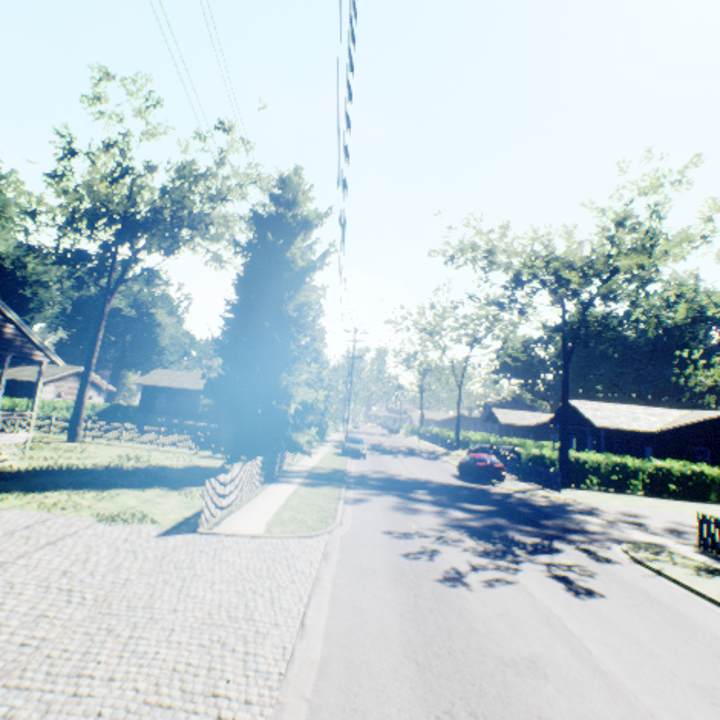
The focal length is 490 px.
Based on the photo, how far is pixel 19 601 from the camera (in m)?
7.69

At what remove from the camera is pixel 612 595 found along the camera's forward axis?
1222 centimetres

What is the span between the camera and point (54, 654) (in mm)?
6356

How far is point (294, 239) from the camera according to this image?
2431cm

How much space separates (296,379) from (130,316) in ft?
175

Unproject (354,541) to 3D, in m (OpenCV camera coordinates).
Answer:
(-0.25, 4.91, 14.00)

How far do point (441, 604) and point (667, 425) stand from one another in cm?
4050

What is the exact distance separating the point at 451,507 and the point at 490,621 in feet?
39.9

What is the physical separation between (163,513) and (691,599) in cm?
1364

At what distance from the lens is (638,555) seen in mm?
16293

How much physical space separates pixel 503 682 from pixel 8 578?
27.1ft

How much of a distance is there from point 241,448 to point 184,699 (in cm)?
1815

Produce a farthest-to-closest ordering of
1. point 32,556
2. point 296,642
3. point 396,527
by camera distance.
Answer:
1. point 396,527
2. point 32,556
3. point 296,642

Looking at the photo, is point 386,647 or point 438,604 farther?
point 438,604

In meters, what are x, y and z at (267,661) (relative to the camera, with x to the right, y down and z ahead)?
(-1.31, 4.04, 6.94)

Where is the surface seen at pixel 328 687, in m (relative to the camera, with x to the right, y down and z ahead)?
(-0.45, 4.10, 6.58)

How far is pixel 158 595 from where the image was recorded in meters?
8.61

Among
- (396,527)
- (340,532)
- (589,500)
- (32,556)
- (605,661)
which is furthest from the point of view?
(589,500)

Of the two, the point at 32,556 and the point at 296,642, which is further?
the point at 32,556

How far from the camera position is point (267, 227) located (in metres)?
26.7

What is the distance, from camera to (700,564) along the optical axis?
1609 cm

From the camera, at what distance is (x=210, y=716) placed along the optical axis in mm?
5597

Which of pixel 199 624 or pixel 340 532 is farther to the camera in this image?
pixel 340 532
